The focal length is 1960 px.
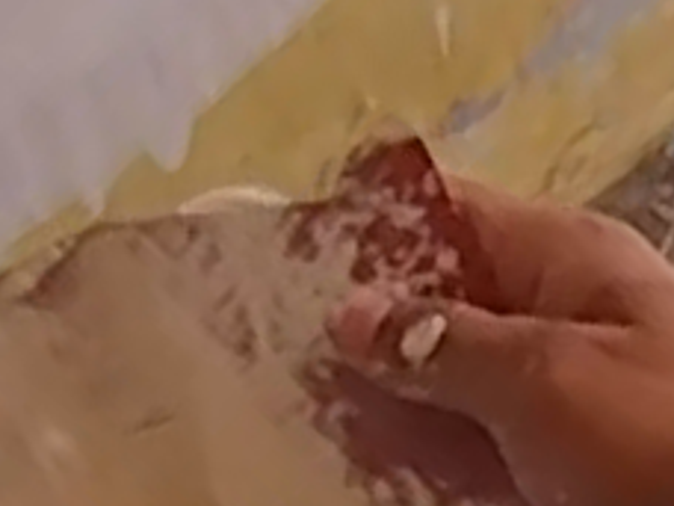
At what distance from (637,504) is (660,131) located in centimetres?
117.5

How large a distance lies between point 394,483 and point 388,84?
2.451ft

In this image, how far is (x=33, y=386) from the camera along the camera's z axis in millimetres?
440

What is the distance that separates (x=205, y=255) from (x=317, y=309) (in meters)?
0.027

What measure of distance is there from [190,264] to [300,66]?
0.693 meters

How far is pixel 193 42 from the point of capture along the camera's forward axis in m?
1.006

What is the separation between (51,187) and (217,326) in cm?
57.3

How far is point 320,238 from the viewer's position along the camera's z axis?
0.431m

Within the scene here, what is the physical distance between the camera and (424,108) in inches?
47.88

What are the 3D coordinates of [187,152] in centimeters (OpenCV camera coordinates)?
(-8.0, -5.4, 106.7)

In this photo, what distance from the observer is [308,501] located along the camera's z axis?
1.418 feet

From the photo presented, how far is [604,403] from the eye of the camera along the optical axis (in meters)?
0.380

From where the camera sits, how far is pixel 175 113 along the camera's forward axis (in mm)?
1028

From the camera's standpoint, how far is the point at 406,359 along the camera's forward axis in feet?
1.336

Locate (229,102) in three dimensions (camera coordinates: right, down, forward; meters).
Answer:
(-0.059, -0.083, 1.096)

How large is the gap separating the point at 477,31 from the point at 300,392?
776 mm

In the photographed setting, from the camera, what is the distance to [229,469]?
43.5 centimetres

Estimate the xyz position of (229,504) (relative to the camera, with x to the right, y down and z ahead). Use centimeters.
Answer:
(-2.4, 5.6, 43.5)
